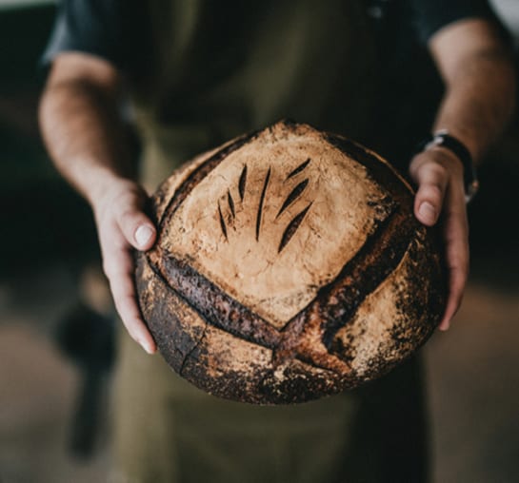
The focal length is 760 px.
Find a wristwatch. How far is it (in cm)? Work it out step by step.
Position in the image: (460, 154)
Endpoints: (434, 133), (478, 188)
Span in the image = √((478 - 434)² + (188 - 133)²) = 70 px
True span ≈ 7.2 cm
Distance from the camera = focal length · true span / span in the image = 760 · 7.2 / 70 = 78.2 cm
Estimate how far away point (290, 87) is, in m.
0.908
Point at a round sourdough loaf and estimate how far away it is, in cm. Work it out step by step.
Position in the image: (288, 267)
Endpoints: (136, 279), (439, 259)
Span in the image = √((439 - 136)² + (279 - 259)²) = 304 px
True span ≈ 25.7 cm
Distance from the camera = focal length · true span / span in the image = 760 · 25.7 / 304 = 64.2 cm
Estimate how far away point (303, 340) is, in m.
0.629
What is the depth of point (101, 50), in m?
0.892
